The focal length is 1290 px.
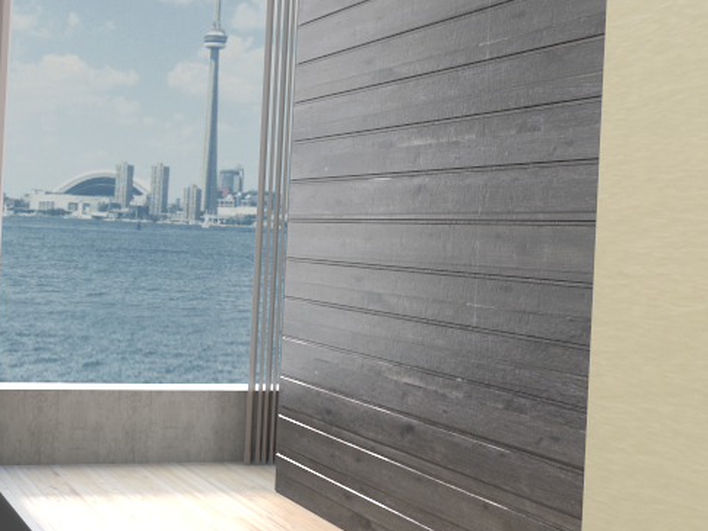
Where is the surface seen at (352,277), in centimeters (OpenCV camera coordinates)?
(-1, 4, 372)

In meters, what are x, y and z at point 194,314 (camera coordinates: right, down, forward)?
(-4.20, 1.29, 34.03)

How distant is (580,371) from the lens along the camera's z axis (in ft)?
8.72

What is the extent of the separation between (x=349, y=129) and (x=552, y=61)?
42.6 inches

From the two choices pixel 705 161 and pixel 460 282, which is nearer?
pixel 705 161

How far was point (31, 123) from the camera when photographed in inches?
1357

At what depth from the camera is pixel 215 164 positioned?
111ft

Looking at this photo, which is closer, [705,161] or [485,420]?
[705,161]

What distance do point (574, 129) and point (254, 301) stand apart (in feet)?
7.07

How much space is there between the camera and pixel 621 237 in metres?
1.06

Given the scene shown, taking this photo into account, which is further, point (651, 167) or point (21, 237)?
point (21, 237)

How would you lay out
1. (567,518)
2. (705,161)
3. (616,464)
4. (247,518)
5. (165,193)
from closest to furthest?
(705,161)
(616,464)
(567,518)
(247,518)
(165,193)

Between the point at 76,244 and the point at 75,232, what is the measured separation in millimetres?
315

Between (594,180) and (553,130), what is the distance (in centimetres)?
19

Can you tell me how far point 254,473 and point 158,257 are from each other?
30.0 metres

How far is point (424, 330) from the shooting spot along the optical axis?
330 cm

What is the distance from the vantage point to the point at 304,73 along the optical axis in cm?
413

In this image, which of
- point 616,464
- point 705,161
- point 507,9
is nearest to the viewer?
point 705,161

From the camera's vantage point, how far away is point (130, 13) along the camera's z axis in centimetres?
3412

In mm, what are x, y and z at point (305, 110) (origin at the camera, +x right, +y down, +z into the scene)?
(-154, -495, 4104)

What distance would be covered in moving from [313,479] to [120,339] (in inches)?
1219

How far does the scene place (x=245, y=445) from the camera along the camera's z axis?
4.67 meters

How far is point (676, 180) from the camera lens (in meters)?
1.00
